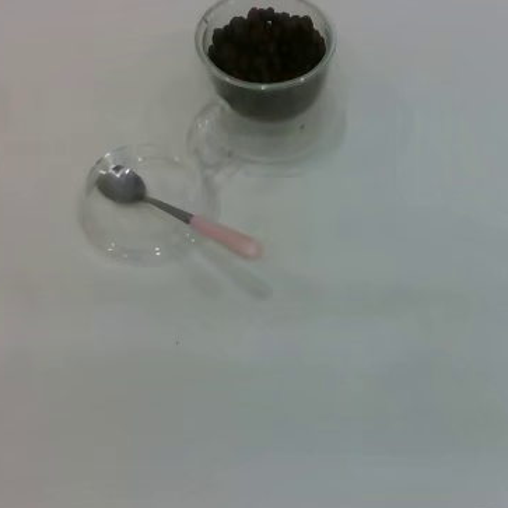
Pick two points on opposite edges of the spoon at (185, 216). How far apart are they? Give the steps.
True size ≈ 12.0 cm
Edges: (99, 173), (260, 254)
Size in the image = sqrt((260 - 99)^2 + (254 - 173)^2) = 180 px
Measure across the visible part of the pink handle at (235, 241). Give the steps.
True size ≈ 5.1 cm
Edges: (191, 219), (260, 254)
Size in the image = sqrt((260 - 191)^2 + (254 - 219)^2) = 77 px
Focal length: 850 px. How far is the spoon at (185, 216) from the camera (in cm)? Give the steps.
Distance from the camera = focal length * true size / size in the image = 850 * 12.0 / 180 = 56.7 cm
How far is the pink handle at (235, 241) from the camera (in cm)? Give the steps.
Distance from the camera = focal length * true size / size in the image = 850 * 5.1 / 77 = 56.3 cm
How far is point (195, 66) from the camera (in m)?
0.609
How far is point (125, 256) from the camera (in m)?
0.532
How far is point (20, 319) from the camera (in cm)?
50.8
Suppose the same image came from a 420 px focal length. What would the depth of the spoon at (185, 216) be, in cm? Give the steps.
Distance from the camera = focal length * true size / size in the image = 420 * 12.0 / 180 = 28.0 cm
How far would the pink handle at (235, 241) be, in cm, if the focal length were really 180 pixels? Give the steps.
Distance from the camera = focal length * true size / size in the image = 180 * 5.1 / 77 = 11.9 cm
